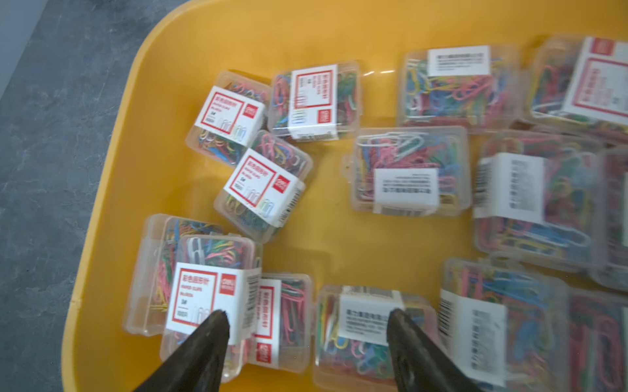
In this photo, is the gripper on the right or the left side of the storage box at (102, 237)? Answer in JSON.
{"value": "right"}
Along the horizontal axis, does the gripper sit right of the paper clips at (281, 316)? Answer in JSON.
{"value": true}
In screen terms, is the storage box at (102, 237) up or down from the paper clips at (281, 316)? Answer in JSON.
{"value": "up"}
